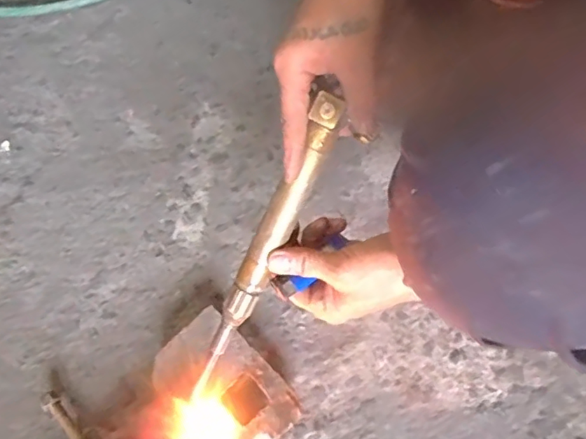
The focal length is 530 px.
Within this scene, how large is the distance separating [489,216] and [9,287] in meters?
0.610

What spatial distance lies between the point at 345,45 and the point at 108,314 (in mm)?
418

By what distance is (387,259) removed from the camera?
1.333 ft

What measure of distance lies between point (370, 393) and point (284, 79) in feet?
1.116

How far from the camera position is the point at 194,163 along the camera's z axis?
0.650 meters

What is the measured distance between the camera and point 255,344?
0.570 m

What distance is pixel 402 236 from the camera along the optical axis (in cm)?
23.5

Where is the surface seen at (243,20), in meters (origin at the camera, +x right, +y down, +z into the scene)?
(-0.067, -0.267, 0.705)

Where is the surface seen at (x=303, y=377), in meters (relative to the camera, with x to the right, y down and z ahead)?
(0.011, 0.167, 0.559)

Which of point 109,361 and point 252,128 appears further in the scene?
point 252,128

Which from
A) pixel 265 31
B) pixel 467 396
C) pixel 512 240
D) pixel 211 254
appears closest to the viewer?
pixel 512 240

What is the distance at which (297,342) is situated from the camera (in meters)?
0.569

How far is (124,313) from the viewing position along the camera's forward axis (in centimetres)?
60.5

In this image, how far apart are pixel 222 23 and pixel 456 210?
0.591 metres

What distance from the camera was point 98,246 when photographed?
629 millimetres

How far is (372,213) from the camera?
0.613 metres

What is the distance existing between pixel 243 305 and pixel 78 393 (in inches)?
10.37

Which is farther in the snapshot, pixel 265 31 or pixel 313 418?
pixel 265 31

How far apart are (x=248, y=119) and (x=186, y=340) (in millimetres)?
283

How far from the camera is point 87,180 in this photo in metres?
0.653

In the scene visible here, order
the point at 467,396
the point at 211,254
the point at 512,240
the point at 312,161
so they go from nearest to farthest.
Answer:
the point at 512,240 < the point at 312,161 < the point at 467,396 < the point at 211,254

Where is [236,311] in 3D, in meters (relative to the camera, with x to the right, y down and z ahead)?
(-0.048, 0.079, 0.449)

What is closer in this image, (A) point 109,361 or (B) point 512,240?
(B) point 512,240
